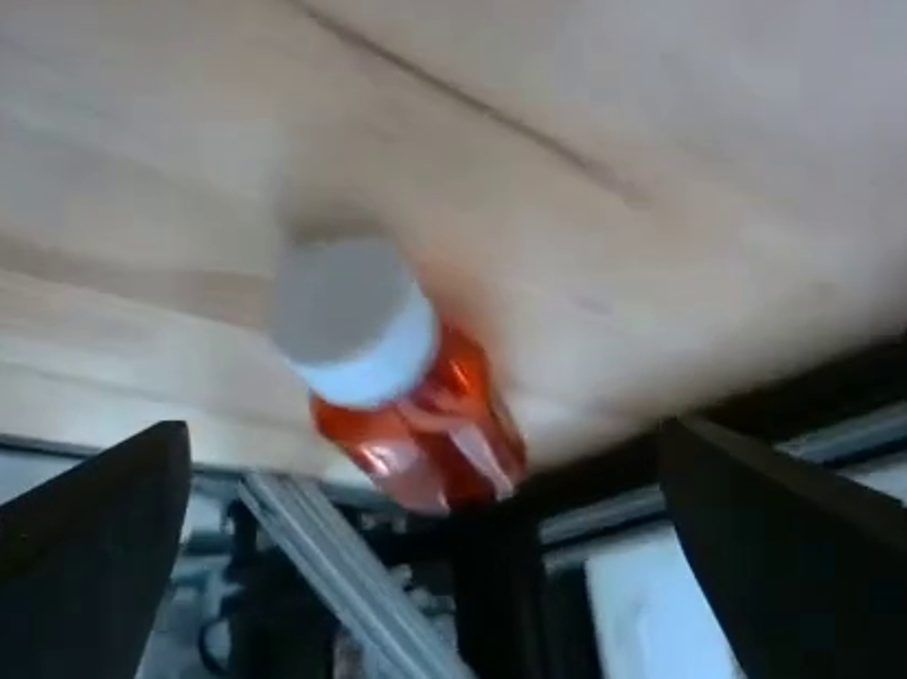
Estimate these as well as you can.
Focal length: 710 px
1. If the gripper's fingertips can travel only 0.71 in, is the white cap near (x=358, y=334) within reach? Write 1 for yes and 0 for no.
0
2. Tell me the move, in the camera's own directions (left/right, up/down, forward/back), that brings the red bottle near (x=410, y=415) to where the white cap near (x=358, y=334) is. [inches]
left by 0.4 in / up by 0.7 in / back by 1.0 in
